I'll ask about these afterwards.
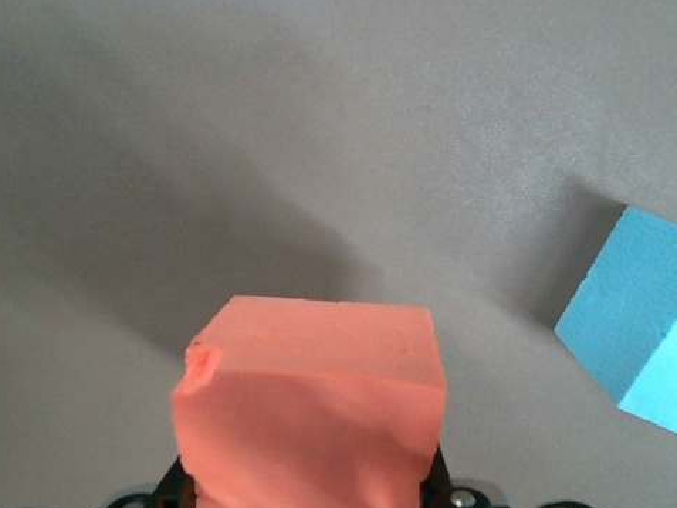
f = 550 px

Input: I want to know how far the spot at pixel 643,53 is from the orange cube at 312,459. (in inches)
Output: I'd say 7.2 in.
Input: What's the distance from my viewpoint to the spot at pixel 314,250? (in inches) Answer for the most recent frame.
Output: Estimated at 8.6 in.
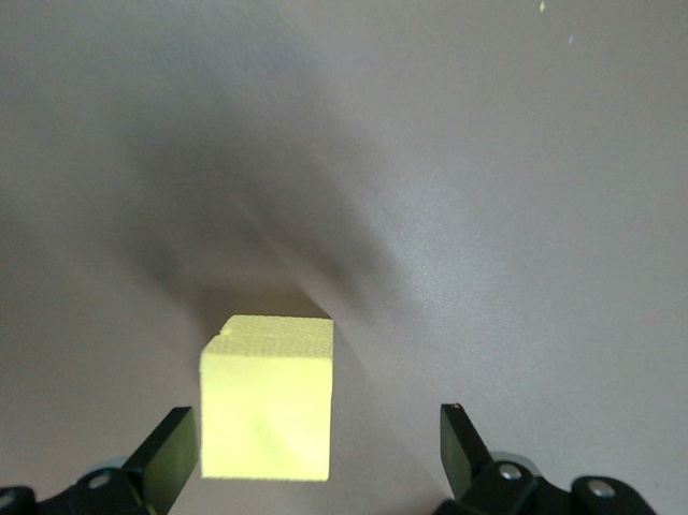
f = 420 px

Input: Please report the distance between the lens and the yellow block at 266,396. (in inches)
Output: It's roughly 7.2 in from the lens.
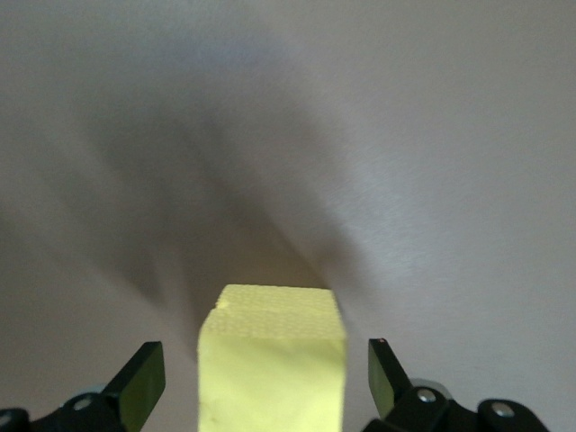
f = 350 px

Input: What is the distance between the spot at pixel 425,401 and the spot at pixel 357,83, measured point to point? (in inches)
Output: Estimated: 5.6 in.
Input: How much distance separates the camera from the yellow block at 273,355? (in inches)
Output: Somewhere near 5.3 in.
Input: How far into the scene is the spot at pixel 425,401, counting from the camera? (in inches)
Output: It's 4.0 in away.
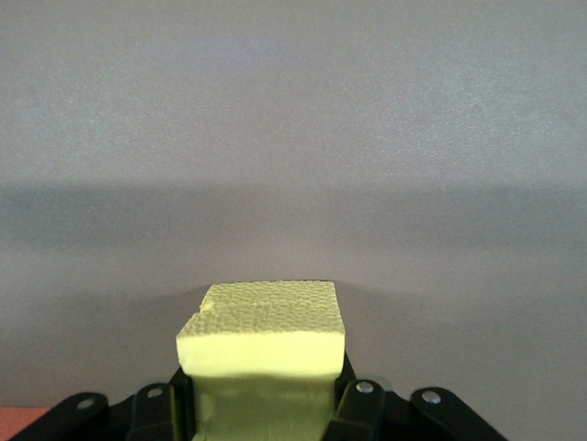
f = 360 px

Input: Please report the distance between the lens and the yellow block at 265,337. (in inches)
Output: 4.5 in.
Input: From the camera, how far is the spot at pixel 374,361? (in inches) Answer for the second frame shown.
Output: The depth is 9.6 in.
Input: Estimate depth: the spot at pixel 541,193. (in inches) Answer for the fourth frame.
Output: The spot at pixel 541,193 sits about 6.8 in away.
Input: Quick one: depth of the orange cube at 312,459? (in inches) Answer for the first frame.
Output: That's 4.7 in.
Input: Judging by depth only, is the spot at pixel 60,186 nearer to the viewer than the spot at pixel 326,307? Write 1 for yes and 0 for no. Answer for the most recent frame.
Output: 0
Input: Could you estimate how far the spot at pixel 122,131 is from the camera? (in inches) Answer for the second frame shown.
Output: Around 8.6 in.
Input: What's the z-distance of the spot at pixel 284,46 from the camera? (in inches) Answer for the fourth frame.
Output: Roughly 6.3 in.
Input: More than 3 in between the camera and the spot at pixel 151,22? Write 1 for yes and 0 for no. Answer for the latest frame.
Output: 1
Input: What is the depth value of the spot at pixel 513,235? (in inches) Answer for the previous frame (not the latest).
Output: Approximately 7.3 in.
